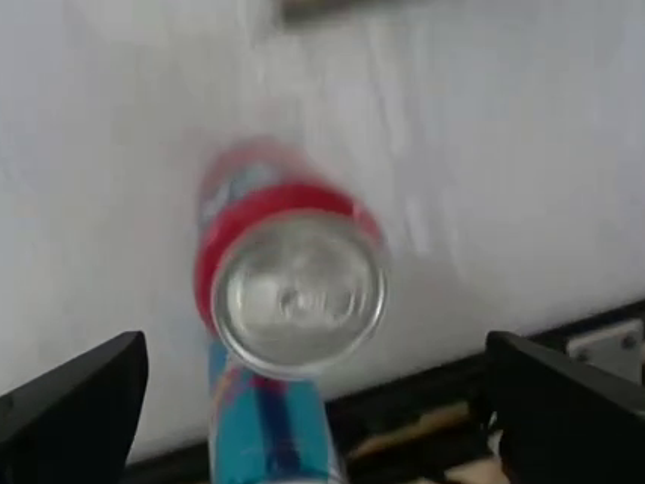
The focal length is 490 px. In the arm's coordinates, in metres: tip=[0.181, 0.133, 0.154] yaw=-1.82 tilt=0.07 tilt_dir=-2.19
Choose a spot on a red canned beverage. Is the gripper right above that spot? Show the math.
Red canned beverage: pixel (290, 259)
Where the gripper would land: (300, 280)
Offset right in the image: about -0.003 m
Offset up in the image: about 0.008 m
Image right, in the arm's axes = (cos(yaw), sin(yaw)) = (cos(-1.82), sin(-1.82)) = (-0.247, -0.969)
Image up, in the arm's axes = (-sin(yaw), cos(yaw)) = (0.969, -0.247)
Move = offset right * image right + offset up * image up = -0.003 * (-0.247, -0.969) + 0.008 * (0.969, -0.247) = (0.008, 0.001) m
Goal = tip + move = (0.181, 0.133) + (0.008, 0.001) = (0.189, 0.134) m
Distance to move = sqrt(0.008^2 + 0.001^2) = 0.008 m
Lined up (within 0.02 m)? 0.008 < 0.02, so yes
